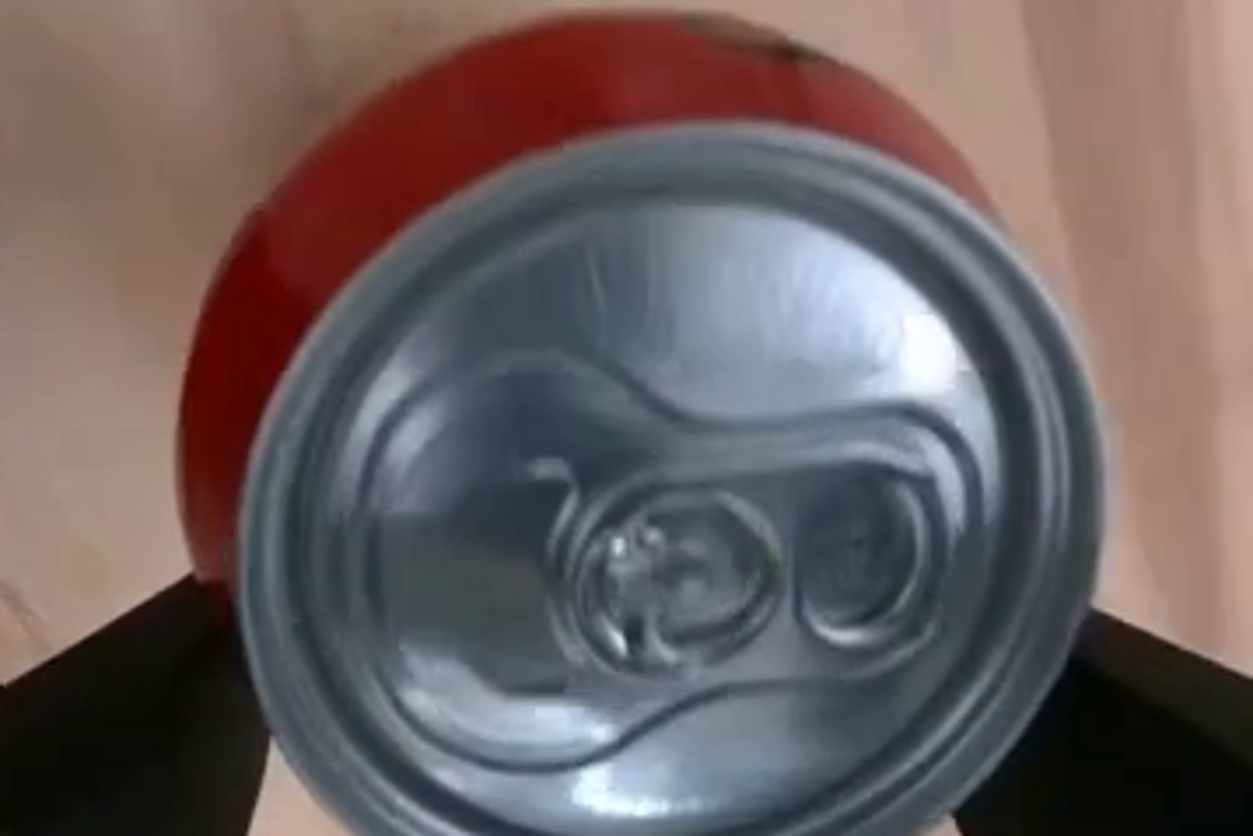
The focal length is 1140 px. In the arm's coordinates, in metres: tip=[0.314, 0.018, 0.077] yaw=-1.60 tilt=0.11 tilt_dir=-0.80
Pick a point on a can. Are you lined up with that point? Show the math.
Can: at (642, 484)
Where the gripper would land: (608, 585)
Gap right in the image ≈ -0.004 m
Gap up in the image ≈ 0.021 m
Image right, in the arm's axes = (cos(yaw), sin(yaw)) = (cos(-1.60), sin(-1.60)) = (-0.029, -1.000)
Image up, in the arm's axes = (-sin(yaw), cos(yaw)) = (1.000, -0.029)
Move = gap right × image right + gap up × image up = -0.004 × (-0.029, -1.000) + 0.021 × (1.000, -0.029) = (0.021, 0.003) m
Goal = tip + move = (0.314, 0.018) + (0.021, 0.003) = (0.335, 0.021) m
Length of the move = √(0.021² + 0.003²) = 0.021 m
Lined up (within 0.02 m)? 0.021 ≥ 0.02, so no
